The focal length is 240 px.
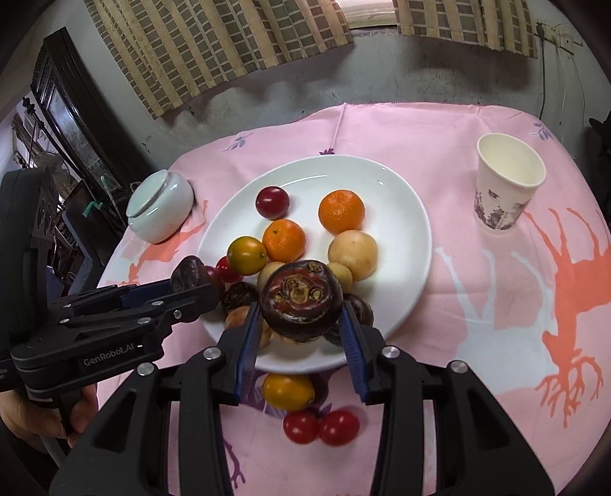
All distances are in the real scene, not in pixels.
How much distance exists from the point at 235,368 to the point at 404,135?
34.5 centimetres

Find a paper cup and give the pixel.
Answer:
(506, 187)

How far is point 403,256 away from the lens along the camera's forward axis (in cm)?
20.0

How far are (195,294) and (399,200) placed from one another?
0.671ft

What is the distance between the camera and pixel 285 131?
0.410 meters

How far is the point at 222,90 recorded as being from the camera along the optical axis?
0.769 meters

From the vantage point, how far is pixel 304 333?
4.16 inches

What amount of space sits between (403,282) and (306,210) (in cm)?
14.8

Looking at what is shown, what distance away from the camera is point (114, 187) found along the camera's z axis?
43.71 inches

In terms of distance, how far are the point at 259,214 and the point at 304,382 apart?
215mm

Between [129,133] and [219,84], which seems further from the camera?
[129,133]

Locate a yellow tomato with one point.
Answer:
(288, 389)

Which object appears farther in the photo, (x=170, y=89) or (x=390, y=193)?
(x=170, y=89)

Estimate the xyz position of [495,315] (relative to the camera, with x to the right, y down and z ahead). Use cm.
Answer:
(16.4, 5.6, 14.5)

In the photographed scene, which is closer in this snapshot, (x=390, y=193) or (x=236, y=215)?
(x=390, y=193)

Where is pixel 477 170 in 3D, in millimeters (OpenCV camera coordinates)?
(215, -97, 220)

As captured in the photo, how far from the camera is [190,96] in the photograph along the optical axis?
0.728m

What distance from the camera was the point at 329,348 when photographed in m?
0.176

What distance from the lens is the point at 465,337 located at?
5.89 inches
